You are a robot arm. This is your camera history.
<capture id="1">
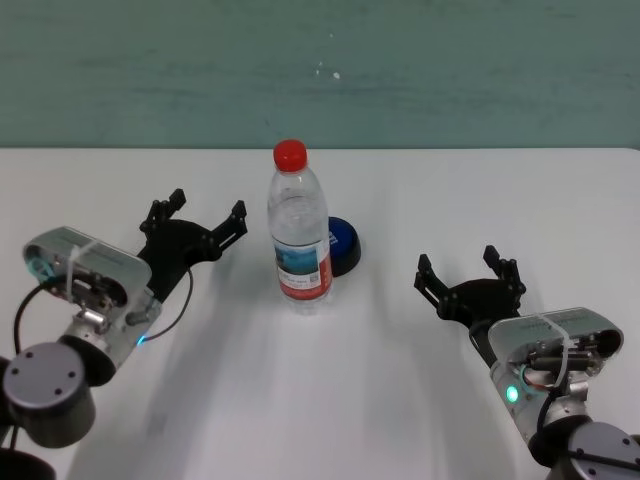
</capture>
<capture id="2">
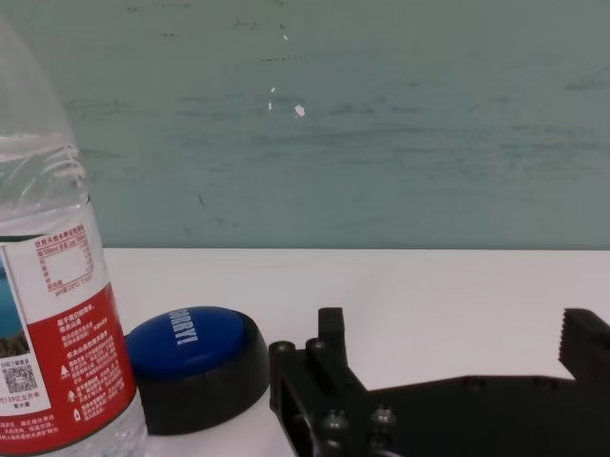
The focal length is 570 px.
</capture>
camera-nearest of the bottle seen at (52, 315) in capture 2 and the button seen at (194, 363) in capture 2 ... The bottle.
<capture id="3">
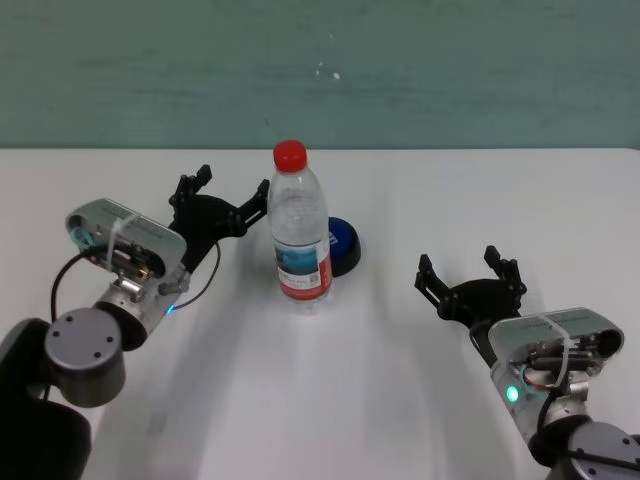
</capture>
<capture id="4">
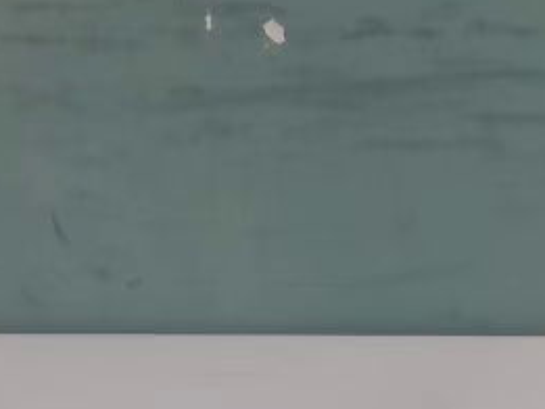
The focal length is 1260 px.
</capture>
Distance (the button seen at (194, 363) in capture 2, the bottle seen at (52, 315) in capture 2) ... 8.7 cm.
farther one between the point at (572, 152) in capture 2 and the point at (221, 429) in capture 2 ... The point at (572, 152) in capture 2.
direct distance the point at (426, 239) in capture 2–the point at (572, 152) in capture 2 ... 13.0 cm.
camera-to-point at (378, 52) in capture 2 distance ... 45.0 cm.
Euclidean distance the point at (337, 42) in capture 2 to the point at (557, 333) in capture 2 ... 26.8 cm.
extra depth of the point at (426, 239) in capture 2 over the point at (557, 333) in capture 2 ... 14.5 cm.
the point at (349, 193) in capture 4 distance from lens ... 49.8 cm.
